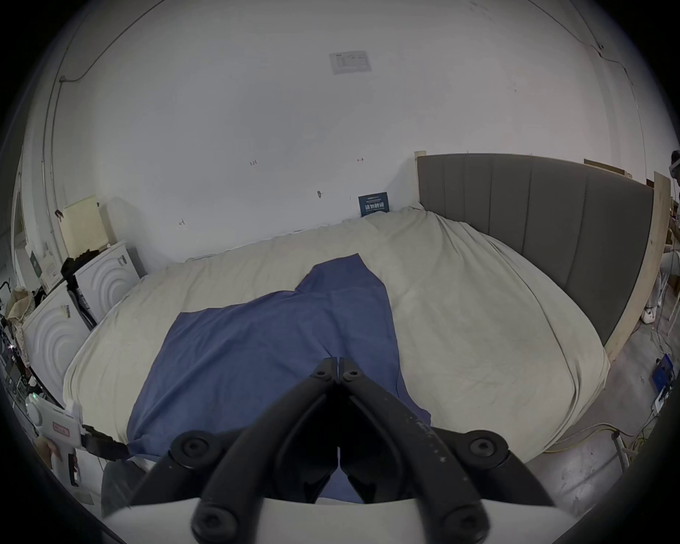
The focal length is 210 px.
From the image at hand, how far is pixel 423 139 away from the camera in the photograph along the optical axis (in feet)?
3.346

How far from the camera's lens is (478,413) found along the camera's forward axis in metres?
0.208

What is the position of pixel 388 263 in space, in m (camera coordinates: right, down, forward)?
(0.141, -0.024, 0.596)

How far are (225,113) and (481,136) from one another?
162.9 centimetres

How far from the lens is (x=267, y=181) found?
1088 mm

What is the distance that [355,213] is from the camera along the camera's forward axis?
1.218m

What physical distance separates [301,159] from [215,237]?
29.30 inches

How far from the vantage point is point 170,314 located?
567 mm

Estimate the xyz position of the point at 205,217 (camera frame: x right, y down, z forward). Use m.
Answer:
(-0.871, -0.351, 1.140)

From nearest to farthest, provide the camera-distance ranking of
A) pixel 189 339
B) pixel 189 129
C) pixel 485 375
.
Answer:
pixel 485 375 < pixel 189 339 < pixel 189 129

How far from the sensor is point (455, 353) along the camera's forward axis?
0.307 m

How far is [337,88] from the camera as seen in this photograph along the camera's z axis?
867mm

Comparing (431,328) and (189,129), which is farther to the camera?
(189,129)

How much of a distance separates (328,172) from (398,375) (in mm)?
1094

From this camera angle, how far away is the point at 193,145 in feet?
3.009

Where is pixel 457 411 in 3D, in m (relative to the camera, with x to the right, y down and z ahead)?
(0.167, 0.200, 0.224)

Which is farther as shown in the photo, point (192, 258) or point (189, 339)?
point (192, 258)

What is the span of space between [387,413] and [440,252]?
0.598 metres

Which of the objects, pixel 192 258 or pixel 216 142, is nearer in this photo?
pixel 216 142

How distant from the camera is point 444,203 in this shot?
810 millimetres

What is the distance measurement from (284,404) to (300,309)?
1.381 feet

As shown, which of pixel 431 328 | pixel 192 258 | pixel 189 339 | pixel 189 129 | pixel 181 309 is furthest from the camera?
pixel 192 258

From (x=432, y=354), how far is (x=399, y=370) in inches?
2.66
